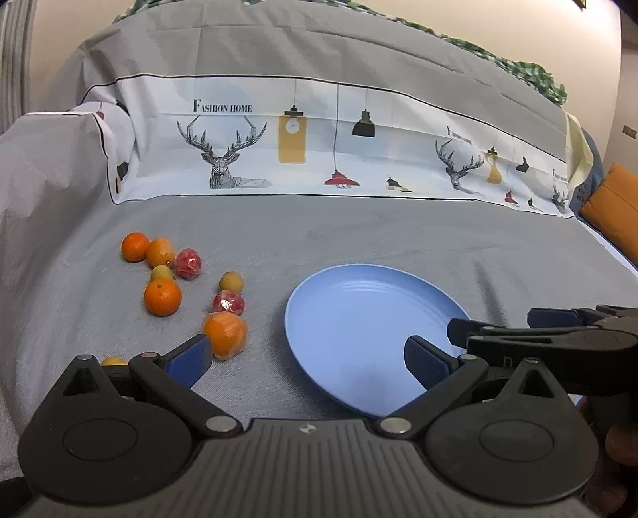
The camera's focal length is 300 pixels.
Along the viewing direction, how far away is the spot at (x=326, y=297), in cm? Depth: 31.5 cm.
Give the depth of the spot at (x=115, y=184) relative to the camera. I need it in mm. Depth: 432 mm.
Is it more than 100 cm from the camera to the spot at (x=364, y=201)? No.
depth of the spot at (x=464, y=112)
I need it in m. Somewhere near 0.669 m.
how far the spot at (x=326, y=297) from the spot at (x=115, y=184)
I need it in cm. My estimate is 42.4 cm.
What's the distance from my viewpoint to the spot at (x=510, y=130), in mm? 723 mm from the camera.
